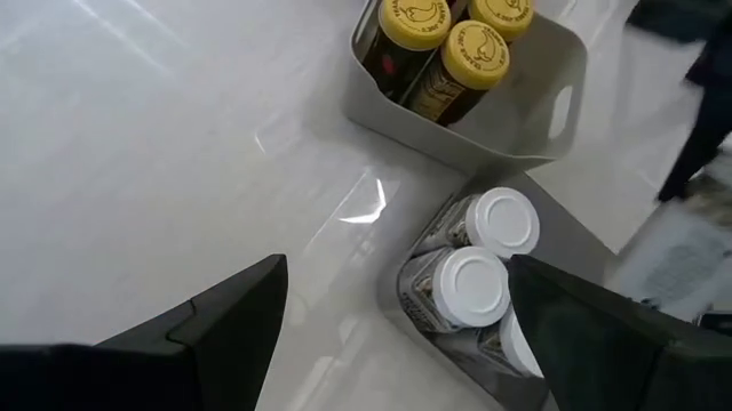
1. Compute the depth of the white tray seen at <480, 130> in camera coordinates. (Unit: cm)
I'd say 37.3 cm.
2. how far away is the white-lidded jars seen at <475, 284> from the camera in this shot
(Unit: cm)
Its depth is about 20.8 cm.
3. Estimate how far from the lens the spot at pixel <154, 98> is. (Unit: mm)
Close to 302 mm.
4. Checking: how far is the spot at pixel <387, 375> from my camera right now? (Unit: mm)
The spot at pixel <387, 375> sits about 290 mm away.
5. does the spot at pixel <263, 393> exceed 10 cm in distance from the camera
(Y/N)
Y
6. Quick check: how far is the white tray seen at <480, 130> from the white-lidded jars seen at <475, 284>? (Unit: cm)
About 21.2 cm, straight-line.
